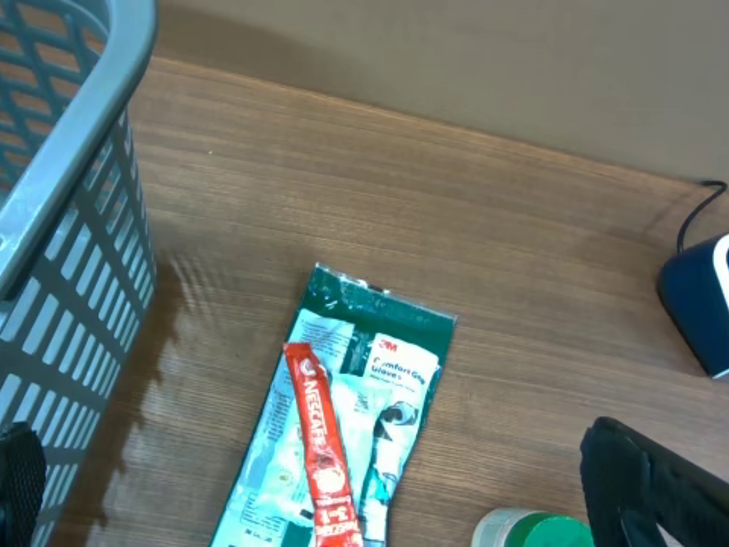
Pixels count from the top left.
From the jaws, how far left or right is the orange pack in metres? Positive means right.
0.007
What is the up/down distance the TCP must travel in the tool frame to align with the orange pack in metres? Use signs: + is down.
0.233
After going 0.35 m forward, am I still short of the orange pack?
Nope.
